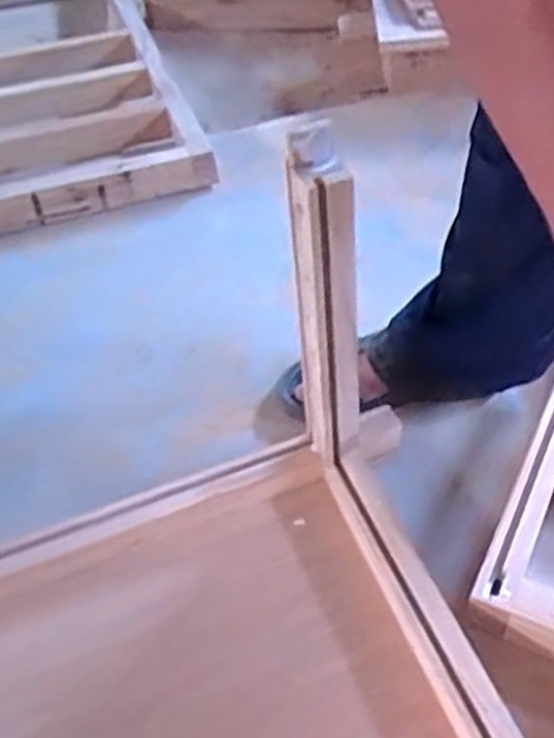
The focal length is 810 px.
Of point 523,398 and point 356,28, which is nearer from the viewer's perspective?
point 523,398

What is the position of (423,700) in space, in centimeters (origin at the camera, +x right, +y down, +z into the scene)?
(13.1, 29.4, 71.3)

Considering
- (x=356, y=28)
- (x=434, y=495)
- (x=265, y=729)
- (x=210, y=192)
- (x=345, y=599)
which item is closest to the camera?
(x=265, y=729)

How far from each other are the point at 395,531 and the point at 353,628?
0.10m

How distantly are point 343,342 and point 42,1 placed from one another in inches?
58.47

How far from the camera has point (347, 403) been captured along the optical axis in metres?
0.78

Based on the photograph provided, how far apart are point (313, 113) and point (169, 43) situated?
35.8cm

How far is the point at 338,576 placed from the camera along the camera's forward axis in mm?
812

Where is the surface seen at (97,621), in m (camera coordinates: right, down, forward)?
(-0.168, 0.239, 0.792)

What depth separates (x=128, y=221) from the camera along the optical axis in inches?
49.31

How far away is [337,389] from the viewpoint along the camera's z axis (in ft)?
2.51

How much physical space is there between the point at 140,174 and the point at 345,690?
0.82 meters

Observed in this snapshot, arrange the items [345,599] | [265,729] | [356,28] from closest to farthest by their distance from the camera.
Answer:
[265,729] → [345,599] → [356,28]

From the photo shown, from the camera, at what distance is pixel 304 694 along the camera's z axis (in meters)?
0.73

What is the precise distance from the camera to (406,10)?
143.8 centimetres

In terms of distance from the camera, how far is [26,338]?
1.14 metres

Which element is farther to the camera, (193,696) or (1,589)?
(1,589)

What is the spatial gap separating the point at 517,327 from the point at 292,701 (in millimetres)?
429

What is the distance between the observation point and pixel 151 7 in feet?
5.69

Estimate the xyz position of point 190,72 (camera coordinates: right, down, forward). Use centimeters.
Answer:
(-17.2, -60.2, 165.1)

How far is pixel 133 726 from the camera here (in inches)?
28.07

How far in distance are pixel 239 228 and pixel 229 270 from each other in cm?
7.3

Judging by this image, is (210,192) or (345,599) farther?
(210,192)
